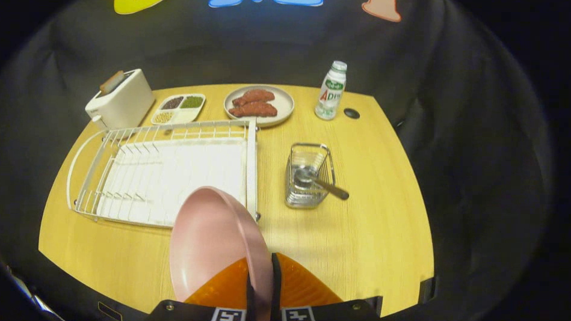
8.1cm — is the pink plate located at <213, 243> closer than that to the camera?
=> no
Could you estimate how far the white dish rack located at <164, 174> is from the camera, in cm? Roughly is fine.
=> 38cm
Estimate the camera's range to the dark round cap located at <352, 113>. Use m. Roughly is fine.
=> 0.61m
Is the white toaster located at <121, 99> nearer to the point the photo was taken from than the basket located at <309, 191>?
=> no
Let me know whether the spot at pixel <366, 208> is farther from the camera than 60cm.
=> no
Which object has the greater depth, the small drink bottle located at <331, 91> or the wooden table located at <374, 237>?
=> the small drink bottle
